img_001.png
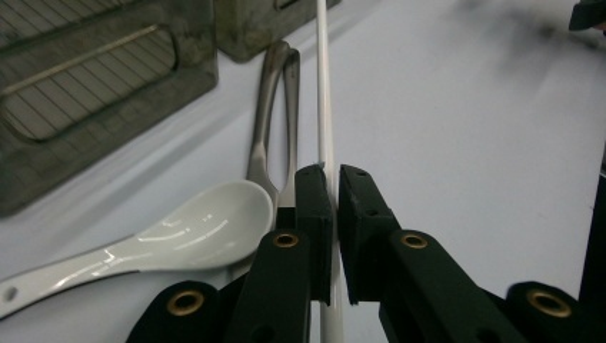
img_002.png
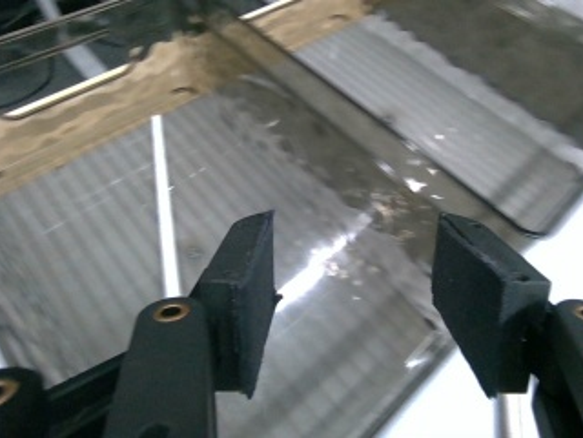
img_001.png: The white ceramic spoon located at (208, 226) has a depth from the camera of 15.7 centimeters.
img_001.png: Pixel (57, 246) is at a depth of 15.5 centimeters.
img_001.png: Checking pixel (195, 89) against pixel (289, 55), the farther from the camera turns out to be pixel (289, 55).
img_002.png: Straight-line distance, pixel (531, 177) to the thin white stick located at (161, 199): 25.2 centimeters.
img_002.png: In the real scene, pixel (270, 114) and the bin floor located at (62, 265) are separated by 14.5 centimeters, point to point.
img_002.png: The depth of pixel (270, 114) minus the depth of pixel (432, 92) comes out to -8.2 centimeters.
